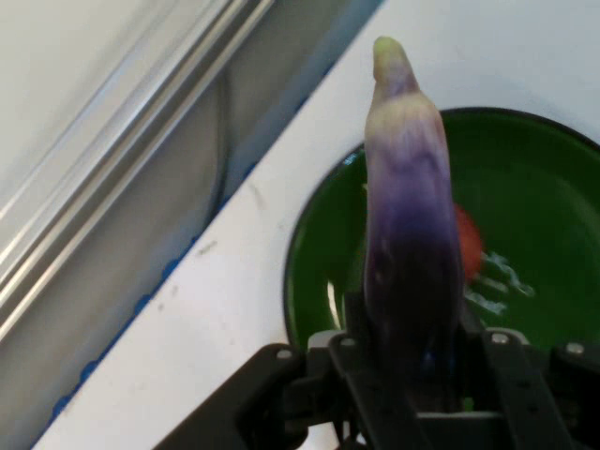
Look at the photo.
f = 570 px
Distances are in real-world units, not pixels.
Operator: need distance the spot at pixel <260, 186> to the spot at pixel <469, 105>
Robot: 16.0 centimeters
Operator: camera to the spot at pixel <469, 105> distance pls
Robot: 39.5 centimeters
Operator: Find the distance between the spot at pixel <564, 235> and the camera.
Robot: 34.7 centimeters
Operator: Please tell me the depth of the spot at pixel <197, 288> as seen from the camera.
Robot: 42.1 centimeters
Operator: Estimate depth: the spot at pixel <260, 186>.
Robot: 42.9 centimeters
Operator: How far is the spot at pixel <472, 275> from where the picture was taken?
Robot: 34.8 centimeters
